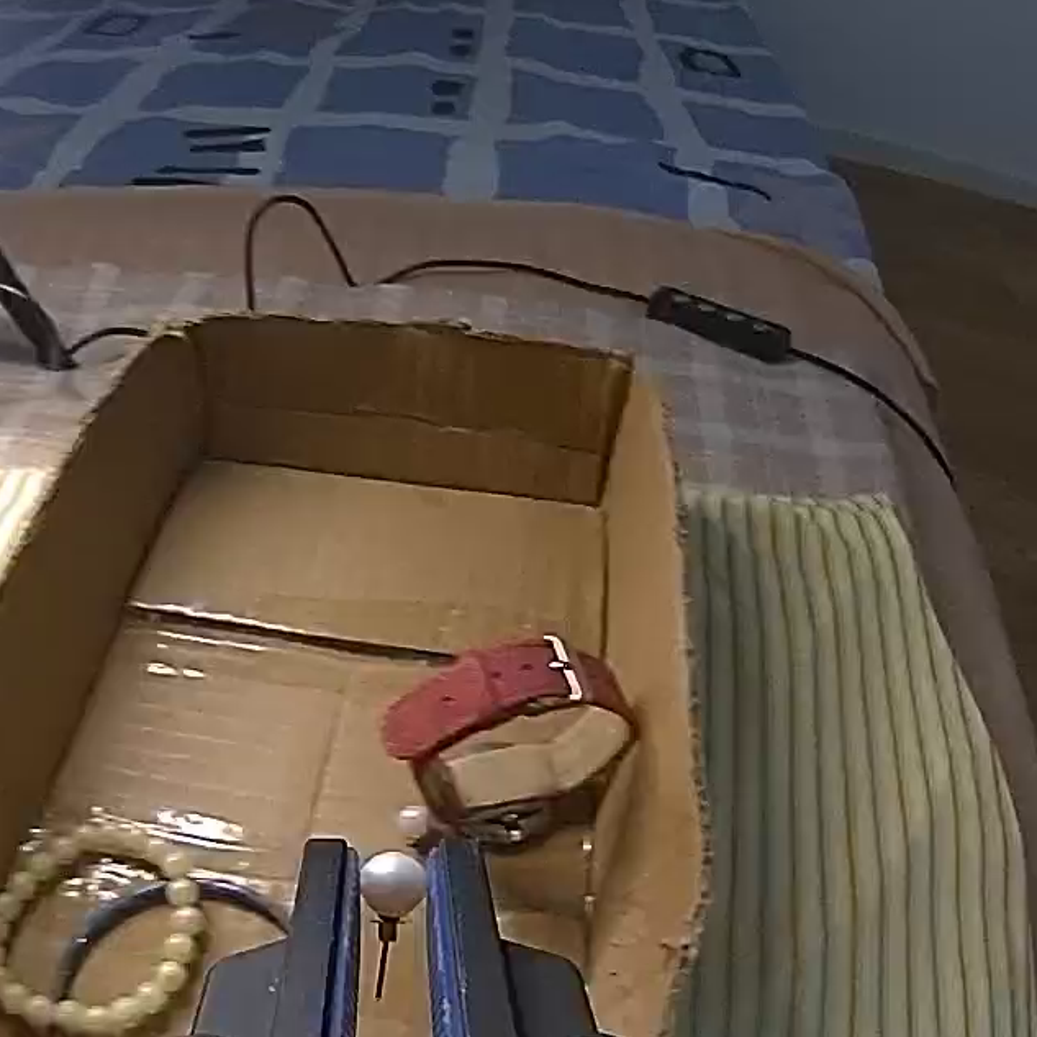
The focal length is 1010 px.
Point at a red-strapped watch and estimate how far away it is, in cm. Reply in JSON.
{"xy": [508, 790], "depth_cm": 27.1}
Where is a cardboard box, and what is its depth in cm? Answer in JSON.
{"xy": [290, 516], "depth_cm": 35.2}
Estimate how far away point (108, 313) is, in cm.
45.9
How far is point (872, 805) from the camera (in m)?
0.274
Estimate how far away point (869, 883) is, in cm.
25.8
